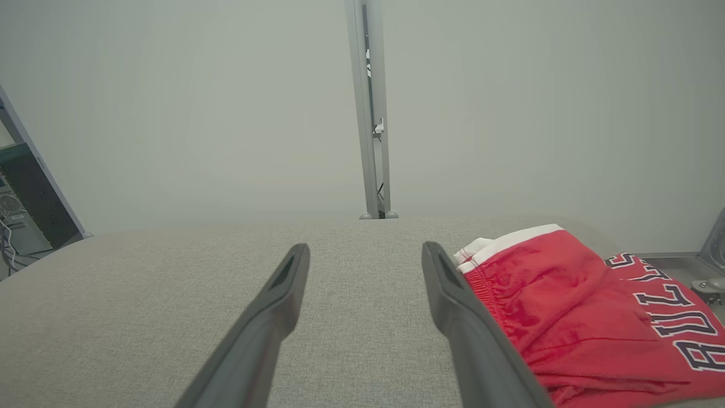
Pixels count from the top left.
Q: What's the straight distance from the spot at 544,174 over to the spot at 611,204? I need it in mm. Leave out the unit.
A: 215
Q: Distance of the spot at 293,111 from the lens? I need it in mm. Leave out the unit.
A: 719
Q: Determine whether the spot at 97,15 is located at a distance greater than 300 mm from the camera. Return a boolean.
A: True
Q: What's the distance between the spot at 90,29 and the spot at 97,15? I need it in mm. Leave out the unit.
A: 43
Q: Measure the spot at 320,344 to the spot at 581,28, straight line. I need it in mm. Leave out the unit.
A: 803
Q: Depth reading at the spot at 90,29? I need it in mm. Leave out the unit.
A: 646
